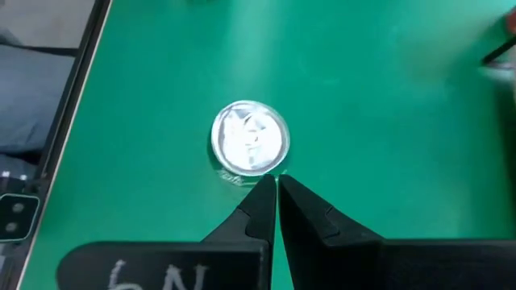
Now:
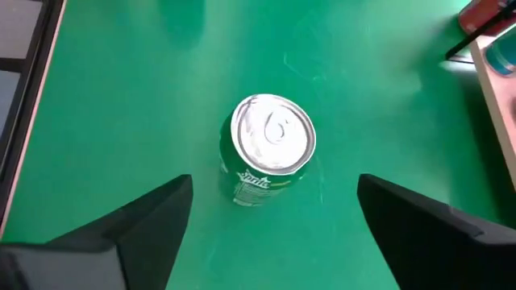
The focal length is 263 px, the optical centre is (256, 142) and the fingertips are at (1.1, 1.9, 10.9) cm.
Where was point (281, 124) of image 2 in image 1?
[255, 130]
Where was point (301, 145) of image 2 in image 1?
[276, 149]
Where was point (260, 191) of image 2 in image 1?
[233, 187]
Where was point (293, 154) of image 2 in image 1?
[266, 157]
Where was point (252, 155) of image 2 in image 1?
[227, 157]
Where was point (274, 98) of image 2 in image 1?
[253, 105]
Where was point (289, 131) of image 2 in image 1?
[262, 137]
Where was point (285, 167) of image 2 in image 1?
[256, 168]
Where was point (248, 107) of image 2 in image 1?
[229, 114]
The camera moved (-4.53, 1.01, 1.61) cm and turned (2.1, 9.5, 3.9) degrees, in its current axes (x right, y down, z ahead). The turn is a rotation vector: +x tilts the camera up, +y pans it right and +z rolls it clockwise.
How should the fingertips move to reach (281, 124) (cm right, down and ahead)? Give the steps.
Same point in image 1: (255, 130)
Lens distortion: small
Corrected for the turn = (255, 130) rotated by (-2.1, -9.5, -3.9) degrees = (211, 141)
Disparity in x = 211 − 281 = -70 px
Pixels from centre = 211 − 256 = -45 px
Depth = (focal length × move right − pixels from centre × move ahead) ÷ disparity = (263 × (-4.53) − (-45) × 1.61) ÷ (-70) = (-1191.39 − (-72.45)) ÷ (-70) = -1118.94 ÷ (-70) = 16.0 cm
Right of the camera = (x − centre x) × depth ÷ focal length = (281 − 256) × 16.0 ÷ 263 = 1.5 cm
Down from the camera = (y − centre y) × depth ÷ focal length = (124 − 142) × 16.0 ÷ 263 = -1.1 cm
From the fingertips = (right, down, depth) − fingertips = (1.5, -1.1, 16.0) − (1.1, 1.9, 10.9) = (0.4, -3.0, 5.1) cm
If I closed now, would that point be between the fingertips? no
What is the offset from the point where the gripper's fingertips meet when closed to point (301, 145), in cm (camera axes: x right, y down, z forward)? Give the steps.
Same point in image 1: (276, 149)
Lens distortion: small
Corrected for the turn = (276, 149) rotated by (-2.1, -9.5, -3.9) degrees = (233, 159)
Disparity in x = 233 − 301 = -68 px
Pixels from centre = 233 − 256 = -23 px
Depth = (focal length × move right − pixels from centre × move ahead) ÷ disparity = (263 × (-4.53) − (-23) × 1.61) ÷ (-68) = (-1191.39 − (-37.03)) ÷ (-68) = -1154.36 ÷ (-68) = 17.0 cm
Right of the camera = (x − centre x) × depth ÷ focal length = (301 − 256) × 17.0 ÷ 263 = 2.9 cm
Down from the camera = (y − centre y) × depth ÷ focal length = (145 − 142) × 17.0 ÷ 263 = 0.2 cm
From the fingertips = (right, down, depth) − fingertips = (2.9, 0.2, 17.0) − (1.1, 1.9, 10.9) = (1.8, -1.7, 6.1) cm
If I closed now, would that point be between the fingertips? no
